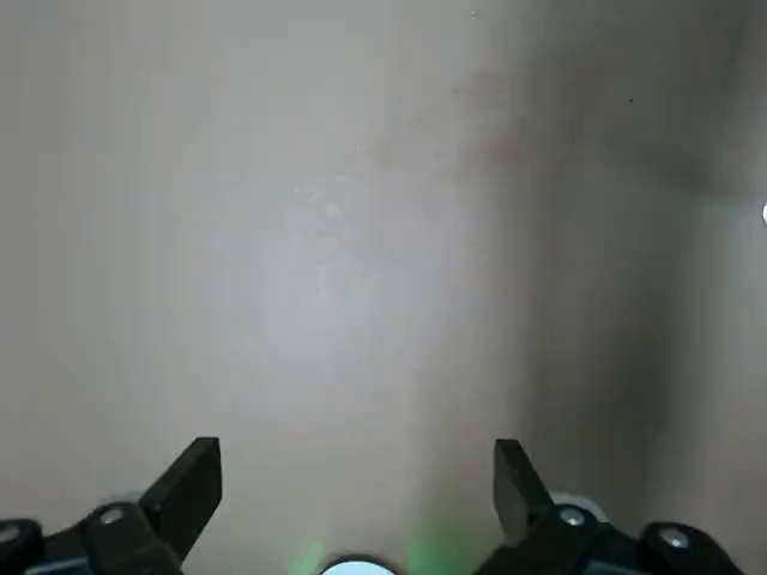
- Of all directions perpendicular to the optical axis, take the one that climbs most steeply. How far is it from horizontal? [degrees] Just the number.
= 15
